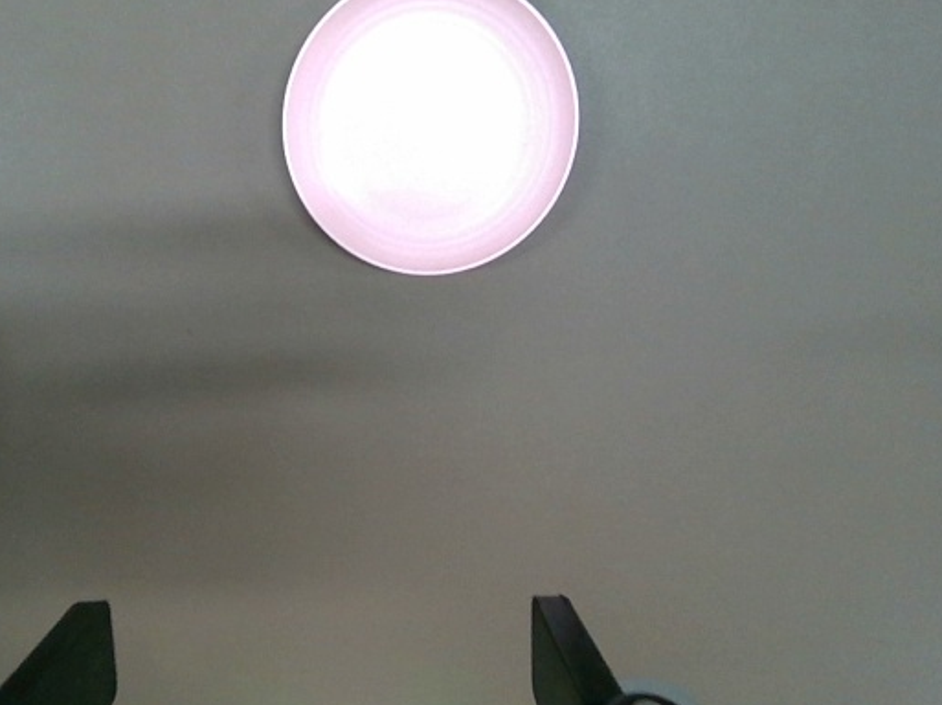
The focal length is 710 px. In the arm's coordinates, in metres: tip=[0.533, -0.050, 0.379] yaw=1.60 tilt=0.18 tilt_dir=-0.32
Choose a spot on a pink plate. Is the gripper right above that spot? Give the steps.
Pink plate: pixel (432, 92)
Where the gripper would land: (381, 287)
Error right in the image ≈ 0.035 m
Error up in the image ≈ 0.136 m
Image right, in the arm's axes = (cos(yaw), sin(yaw)) = (cos(1.60), sin(1.60)) = (-0.029, 1.000)
Image up, in the arm's axes = (-sin(yaw), cos(yaw)) = (-1.000, -0.029)
Move = error right × image right + error up × image up = 0.035 × (-0.029, 1.000) + 0.136 × (-1.000, -0.029) = (-0.137, 0.031) m
New position = tip + move = (0.533, -0.050) + (-0.137, 0.031) = (0.396, -0.019) m
Distance to move = √((-0.137)² + 0.031²) = 0.140 m
Lined up (within 0.02 m)? 0.140 ≥ 0.02, so no
